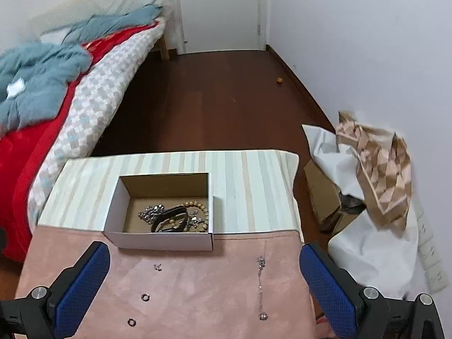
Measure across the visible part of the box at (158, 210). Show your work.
Actual size ≈ 13.7 cm
Edges: (158, 250), (159, 174)
Size in pixels = √((159 − 158)² + (250 − 174)²) = 76 px
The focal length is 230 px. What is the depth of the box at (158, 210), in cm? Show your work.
Depth = focal length × actual size ÷ size in pixels = 230 × 13.7 ÷ 76 = 41.5 cm
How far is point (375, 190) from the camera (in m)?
0.639
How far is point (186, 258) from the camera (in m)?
0.379
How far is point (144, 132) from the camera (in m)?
1.331
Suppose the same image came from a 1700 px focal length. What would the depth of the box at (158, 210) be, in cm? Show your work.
Depth = focal length × actual size ÷ size in pixels = 1700 × 13.7 ÷ 76 = 306.4 cm
